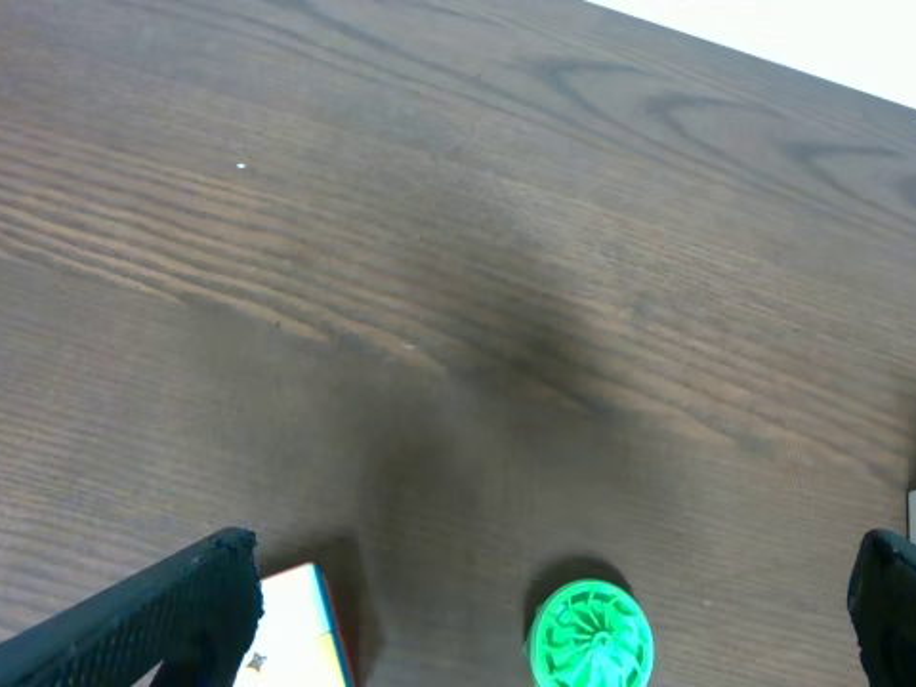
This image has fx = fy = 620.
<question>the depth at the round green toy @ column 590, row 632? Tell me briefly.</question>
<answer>Maybe 25.4 cm.</answer>
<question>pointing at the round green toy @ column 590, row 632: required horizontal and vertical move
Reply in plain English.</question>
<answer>1.8 cm to the right and 14.6 cm down in the gripper frame.</answer>
